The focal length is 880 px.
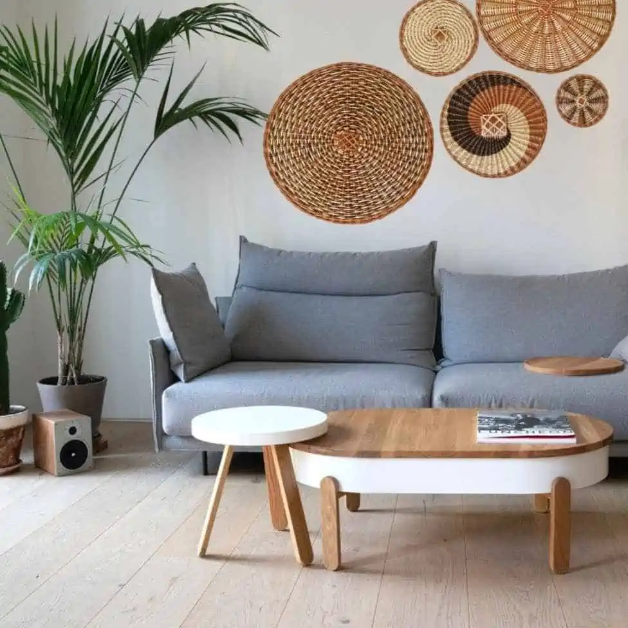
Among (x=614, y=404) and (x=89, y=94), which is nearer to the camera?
(x=614, y=404)

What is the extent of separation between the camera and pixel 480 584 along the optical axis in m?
2.30

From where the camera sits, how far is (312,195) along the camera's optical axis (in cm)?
421

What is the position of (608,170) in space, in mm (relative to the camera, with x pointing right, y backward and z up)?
(1343, -4008, 656)

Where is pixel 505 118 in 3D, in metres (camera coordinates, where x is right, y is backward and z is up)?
(0.88, -4.04, 0.90)

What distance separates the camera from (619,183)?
4.00m

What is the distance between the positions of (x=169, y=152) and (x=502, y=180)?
63.1 inches

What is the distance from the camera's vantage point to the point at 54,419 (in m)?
3.42

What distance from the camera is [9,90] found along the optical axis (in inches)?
138

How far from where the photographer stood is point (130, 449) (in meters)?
3.83

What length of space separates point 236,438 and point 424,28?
96.9 inches

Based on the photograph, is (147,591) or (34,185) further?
(34,185)

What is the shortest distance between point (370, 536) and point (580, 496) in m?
0.83

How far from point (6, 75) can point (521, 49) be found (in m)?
2.42

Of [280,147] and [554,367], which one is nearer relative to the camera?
[554,367]

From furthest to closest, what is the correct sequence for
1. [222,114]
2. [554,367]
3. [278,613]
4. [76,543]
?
[222,114], [554,367], [76,543], [278,613]

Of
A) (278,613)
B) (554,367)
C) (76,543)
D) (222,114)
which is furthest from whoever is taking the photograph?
(222,114)

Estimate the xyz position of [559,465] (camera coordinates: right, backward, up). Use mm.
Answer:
(651, -2330, -402)

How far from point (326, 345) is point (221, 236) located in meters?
0.91

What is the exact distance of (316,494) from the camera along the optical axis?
3158mm

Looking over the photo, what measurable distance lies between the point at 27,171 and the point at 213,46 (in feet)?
3.68

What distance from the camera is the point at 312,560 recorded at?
2463 mm

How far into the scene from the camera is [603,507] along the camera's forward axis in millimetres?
2920
